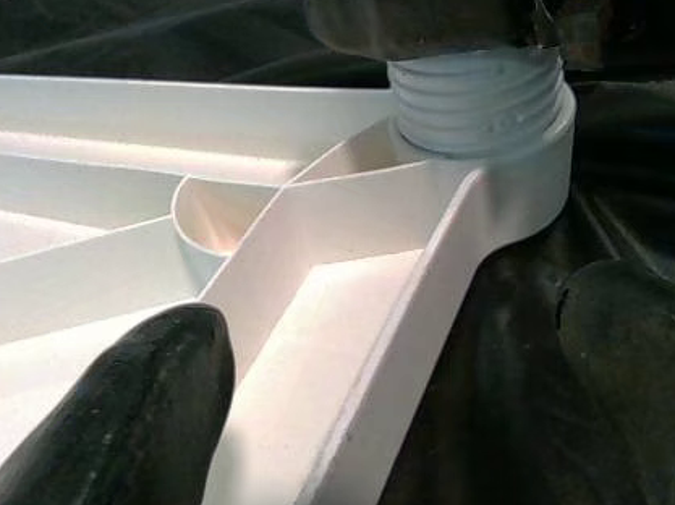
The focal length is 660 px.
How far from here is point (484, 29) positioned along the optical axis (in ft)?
0.44

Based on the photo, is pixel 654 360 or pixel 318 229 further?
pixel 318 229

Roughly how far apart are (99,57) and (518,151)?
24.5 cm

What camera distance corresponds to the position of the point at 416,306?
0.469 ft

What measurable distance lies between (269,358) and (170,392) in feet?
0.30

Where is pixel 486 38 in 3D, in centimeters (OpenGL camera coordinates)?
(3.1, 4.5, -13.6)

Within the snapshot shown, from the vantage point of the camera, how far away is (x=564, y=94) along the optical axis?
0.18 meters

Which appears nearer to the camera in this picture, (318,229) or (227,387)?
(227,387)

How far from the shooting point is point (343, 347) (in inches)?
6.52

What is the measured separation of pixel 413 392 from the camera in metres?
0.14

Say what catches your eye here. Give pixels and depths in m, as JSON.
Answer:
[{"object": "corner socket", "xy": [484, 123], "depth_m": 0.170}]

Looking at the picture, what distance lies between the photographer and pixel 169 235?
0.18 m

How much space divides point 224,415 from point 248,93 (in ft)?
0.49

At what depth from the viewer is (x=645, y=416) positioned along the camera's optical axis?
3.27 inches

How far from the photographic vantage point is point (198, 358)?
8.6cm

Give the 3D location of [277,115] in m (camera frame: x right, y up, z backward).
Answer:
(-0.020, 0.047, -0.225)

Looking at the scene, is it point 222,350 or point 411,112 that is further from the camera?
point 411,112

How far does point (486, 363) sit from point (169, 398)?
0.12 m
